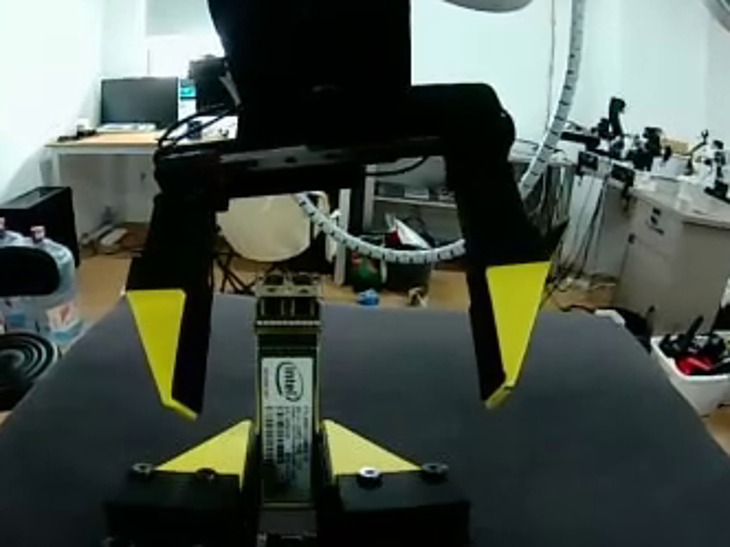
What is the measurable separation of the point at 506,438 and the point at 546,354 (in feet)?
0.533

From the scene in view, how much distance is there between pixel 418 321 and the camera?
56.2 centimetres

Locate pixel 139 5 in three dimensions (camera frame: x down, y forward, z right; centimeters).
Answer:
(-184.0, 248.6, -146.7)

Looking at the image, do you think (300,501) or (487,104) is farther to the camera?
(487,104)

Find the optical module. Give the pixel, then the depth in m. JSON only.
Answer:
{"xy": [286, 372], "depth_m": 0.108}

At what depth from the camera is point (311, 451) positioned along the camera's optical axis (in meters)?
0.109

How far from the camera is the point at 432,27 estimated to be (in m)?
2.547

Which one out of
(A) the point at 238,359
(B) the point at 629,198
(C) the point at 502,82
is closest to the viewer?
(A) the point at 238,359

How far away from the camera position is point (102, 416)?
0.342 meters

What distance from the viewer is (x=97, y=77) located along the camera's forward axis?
102.16 inches

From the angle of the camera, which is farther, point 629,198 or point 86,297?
point 86,297

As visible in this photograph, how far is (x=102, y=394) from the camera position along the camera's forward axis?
369 mm

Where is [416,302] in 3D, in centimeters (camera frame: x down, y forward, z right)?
(14.4, 233.5, 26.3)

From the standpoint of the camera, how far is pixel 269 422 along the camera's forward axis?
10.7 centimetres

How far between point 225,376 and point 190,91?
9.070 ft

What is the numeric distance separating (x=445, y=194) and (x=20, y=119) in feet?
8.180

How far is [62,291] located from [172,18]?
2.075 meters

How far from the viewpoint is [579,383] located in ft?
1.503
